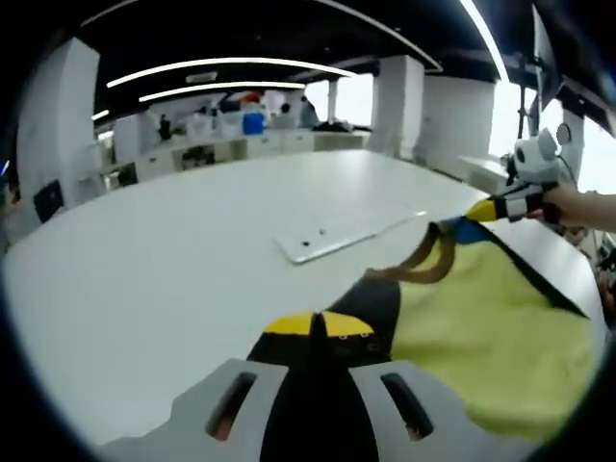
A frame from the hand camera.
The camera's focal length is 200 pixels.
depth of the white table located at (144, 279)
Round it.
Approximately 7 inches.
distance from camera to the point at (203, 74)? Round it.
Approximately 155 inches.
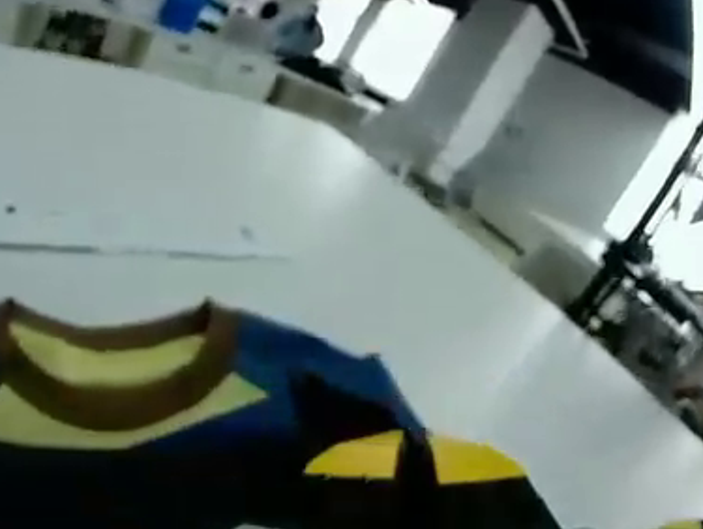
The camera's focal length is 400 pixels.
depth of the point at (450, 246)
Round it.
Approximately 23 inches.
distance from camera to the point at (126, 17)? Round it.
Approximately 59 inches.
